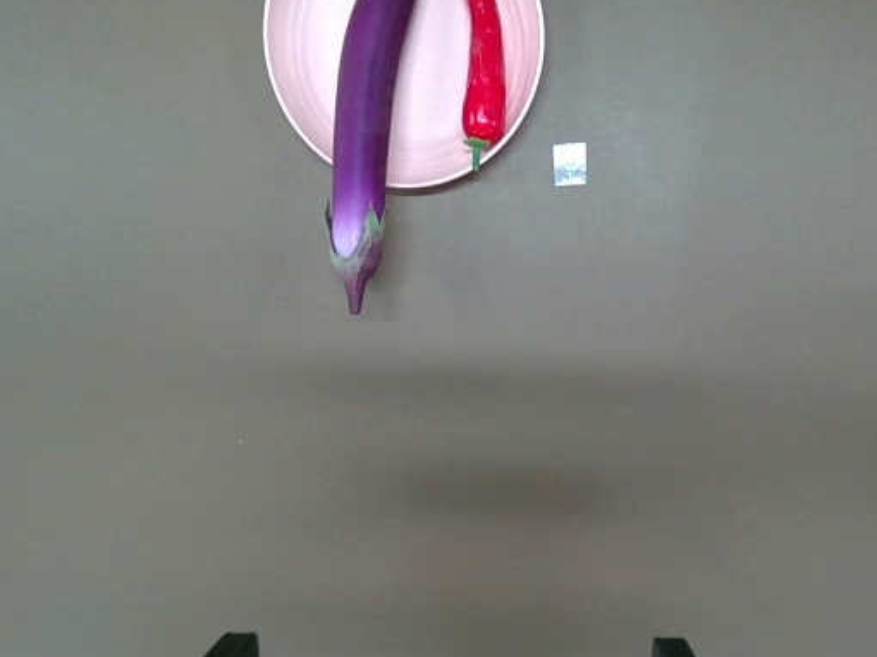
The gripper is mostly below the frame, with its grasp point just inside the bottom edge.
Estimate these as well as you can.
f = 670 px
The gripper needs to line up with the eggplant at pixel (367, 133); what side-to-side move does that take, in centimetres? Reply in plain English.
Measured left/right from the fingertips, the eggplant at pixel (367, 133) sits 8.1 centimetres left.

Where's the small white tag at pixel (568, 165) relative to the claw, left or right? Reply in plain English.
Measured against the claw, the small white tag at pixel (568, 165) lies right.

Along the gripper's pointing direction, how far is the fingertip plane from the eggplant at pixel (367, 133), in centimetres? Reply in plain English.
In the gripper's forward direction, the gap from the tips to the eggplant at pixel (367, 133) measures 30.7 centimetres.

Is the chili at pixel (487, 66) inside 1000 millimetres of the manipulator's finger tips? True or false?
true

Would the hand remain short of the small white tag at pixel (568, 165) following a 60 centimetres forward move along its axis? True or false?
false

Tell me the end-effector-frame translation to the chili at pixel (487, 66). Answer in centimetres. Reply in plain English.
The TCP reaches the chili at pixel (487, 66) after a tool-frame translation of 0.1 centimetres right, 26.6 centimetres up and 32.1 centimetres forward.

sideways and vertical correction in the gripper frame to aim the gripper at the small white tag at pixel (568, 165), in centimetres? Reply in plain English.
The in-plane displacement from the gripper axis to the small white tag at pixel (568, 165) amounts to 6.1 centimetres right and 20.7 centimetres up.

